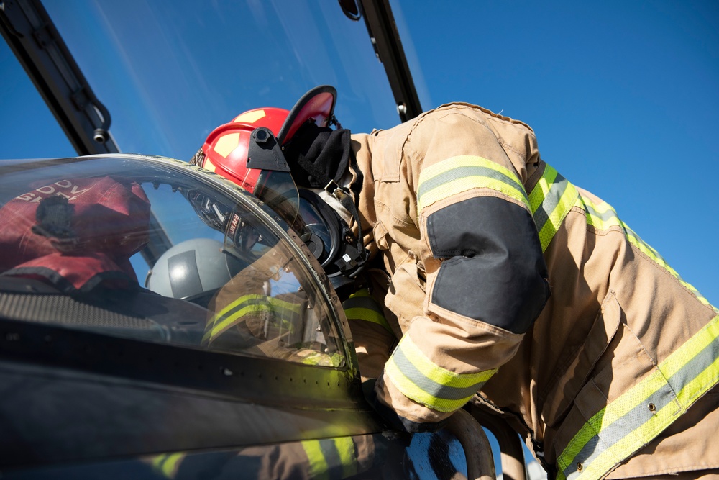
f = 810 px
Q1. Which sits in front relative to the camera, the spot at pixel (360, 186) or the spot at pixel (252, 257)?
A1. spot at pixel (252, 257)

Q2. Estimate how far from the lens the black glove is. Measure in m. Number only.
A2. 1.33

Q3. Let me know whether the coat sleeve at (465, 263) is farther from the camera than 0.99 metres. Answer yes or no.
A3. Yes.

Q4. From this vantage point, how far off is the spot at pixel (470, 317) in m? Number only.
A4. 1.32

Q5. What depth does the camera see the spot at pixel (627, 388) at in m? Number only.
A5. 1.49

Q6. Taking depth into account, what's the distance between the black glove at (393, 415) and the coat sleeve at (465, 263) in m? Number only.
A6. 0.28

Q7. how far is the spot at pixel (627, 388) from the spot at pixel (252, 257) in real life
Measure in m. Number only.
A7. 0.73

